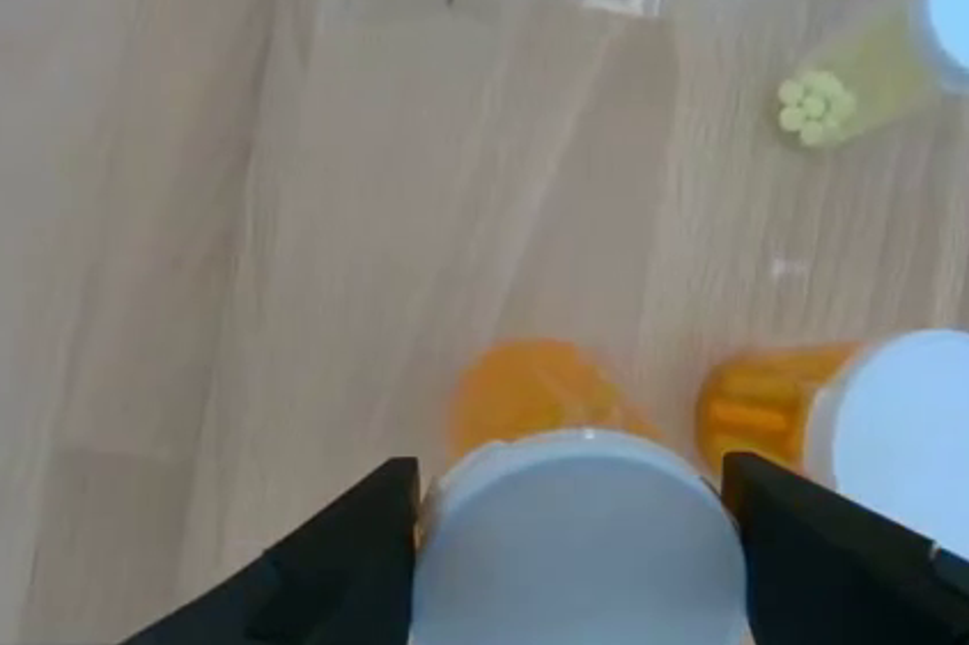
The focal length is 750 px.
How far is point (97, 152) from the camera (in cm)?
21.6
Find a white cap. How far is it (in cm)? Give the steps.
Location: (579, 579)
Opposite edges: (414, 588), (745, 588)
Span in pixels = 745 − 414 = 331 px
Real span ≈ 4.1 cm
Depth = focal length × real span ÷ span in pixels = 750 × 4.1 ÷ 331 = 9.3 cm
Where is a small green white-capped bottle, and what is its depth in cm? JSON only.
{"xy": [951, 33], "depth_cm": 14.2}
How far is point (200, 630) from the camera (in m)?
0.06
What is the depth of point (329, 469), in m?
0.18
